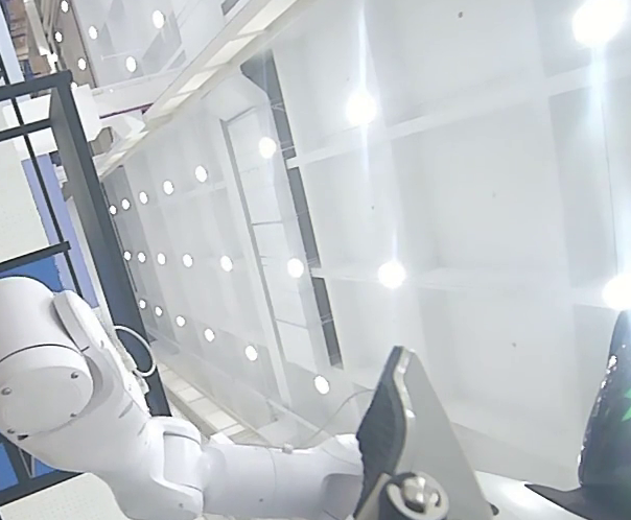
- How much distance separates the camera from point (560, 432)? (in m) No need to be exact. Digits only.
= 4.8
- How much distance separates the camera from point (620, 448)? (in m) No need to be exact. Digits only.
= 0.5
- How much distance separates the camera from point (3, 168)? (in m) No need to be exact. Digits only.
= 2.5
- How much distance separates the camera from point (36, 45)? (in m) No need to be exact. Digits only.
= 7.2
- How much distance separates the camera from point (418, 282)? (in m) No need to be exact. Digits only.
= 5.4
